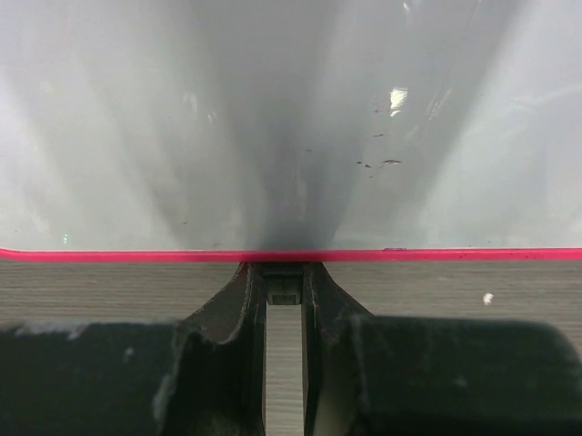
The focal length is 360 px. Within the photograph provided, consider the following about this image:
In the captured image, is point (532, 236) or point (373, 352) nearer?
point (373, 352)

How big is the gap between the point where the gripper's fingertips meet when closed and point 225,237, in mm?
42

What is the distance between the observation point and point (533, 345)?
33mm

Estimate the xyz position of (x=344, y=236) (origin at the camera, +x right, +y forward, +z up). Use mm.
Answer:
(17, 114, -5)

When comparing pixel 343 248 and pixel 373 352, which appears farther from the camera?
pixel 343 248

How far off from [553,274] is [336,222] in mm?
102

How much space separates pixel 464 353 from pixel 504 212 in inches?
3.39

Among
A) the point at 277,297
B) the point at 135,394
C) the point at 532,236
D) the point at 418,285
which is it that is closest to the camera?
the point at 135,394

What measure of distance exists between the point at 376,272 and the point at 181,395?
0.408ft

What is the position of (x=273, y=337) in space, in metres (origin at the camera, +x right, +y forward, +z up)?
(-0.009, 0.165, -0.055)

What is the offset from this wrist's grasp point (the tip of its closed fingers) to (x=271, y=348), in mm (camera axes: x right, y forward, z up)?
(-6, 19, -42)

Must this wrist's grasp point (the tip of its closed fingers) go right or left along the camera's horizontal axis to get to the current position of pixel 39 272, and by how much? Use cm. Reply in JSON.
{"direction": "left", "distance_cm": 11.2}

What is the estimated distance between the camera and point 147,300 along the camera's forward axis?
0.533ft

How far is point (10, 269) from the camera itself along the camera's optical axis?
162 millimetres

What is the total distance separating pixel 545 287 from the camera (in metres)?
0.15

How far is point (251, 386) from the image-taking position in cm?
6.8

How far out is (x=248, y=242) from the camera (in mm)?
115

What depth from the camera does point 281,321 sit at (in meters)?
0.16

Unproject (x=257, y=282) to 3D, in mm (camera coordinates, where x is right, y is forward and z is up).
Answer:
(-10, 109, -19)

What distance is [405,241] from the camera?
0.11m

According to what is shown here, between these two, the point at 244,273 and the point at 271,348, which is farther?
the point at 271,348

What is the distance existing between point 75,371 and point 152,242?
91mm

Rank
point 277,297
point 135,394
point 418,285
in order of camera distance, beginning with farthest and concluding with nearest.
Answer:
1. point 418,285
2. point 277,297
3. point 135,394

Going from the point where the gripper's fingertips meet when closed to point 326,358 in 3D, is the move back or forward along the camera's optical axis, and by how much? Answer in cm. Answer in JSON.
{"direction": "back", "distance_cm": 9.8}

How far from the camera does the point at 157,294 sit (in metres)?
0.16

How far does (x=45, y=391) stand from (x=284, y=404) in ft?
0.56

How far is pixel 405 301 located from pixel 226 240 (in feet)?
0.28
